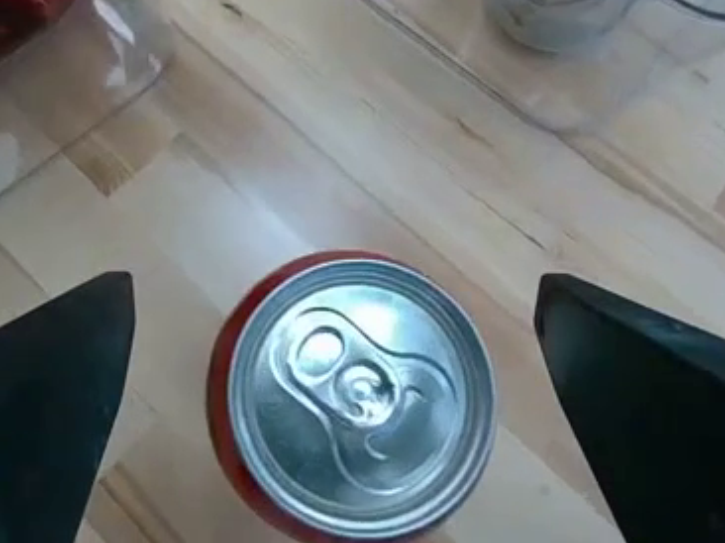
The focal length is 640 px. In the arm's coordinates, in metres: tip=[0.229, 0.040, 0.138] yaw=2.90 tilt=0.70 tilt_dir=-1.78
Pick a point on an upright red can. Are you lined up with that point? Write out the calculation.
Upright red can: pixel (355, 377)
Spot straight below the gripper: (327, 323)
Gap right in the image ≈ 0.005 m
Gap up in the image ≈ -0.011 m
Image right, in the arm's axes = (cos(yaw), sin(yaw)) = (cos(2.90), sin(2.90)) = (-0.971, 0.239)
Image up, in the arm's axes = (-sin(yaw), cos(yaw)) = (-0.239, -0.971)
Move = gap right × image right + gap up × image up = 0.005 × (-0.971, 0.239) + (-0.011) × (-0.239, -0.971) = (-0.002, 0.012) m
Goal = tip + move = (0.229, 0.040) + (-0.002, 0.012) = (0.227, 0.052) m
Distance to move = √((-0.002)² + 0.012²) = 0.012 m
Lined up (within 0.02 m)? 0.012 < 0.02, so yes
